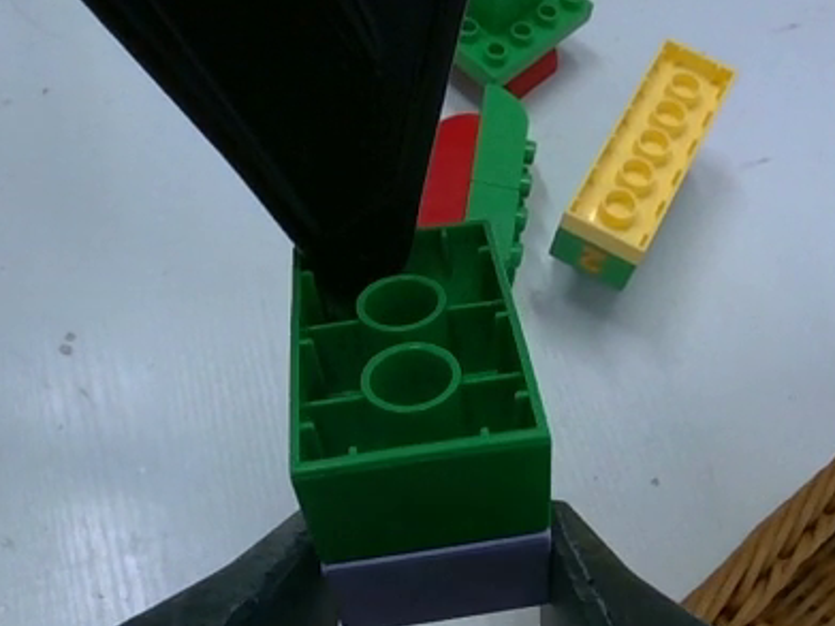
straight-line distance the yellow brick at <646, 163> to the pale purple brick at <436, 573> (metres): 0.228
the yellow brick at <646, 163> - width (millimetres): 31
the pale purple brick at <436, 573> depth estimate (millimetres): 119
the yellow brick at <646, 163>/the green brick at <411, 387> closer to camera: green brick
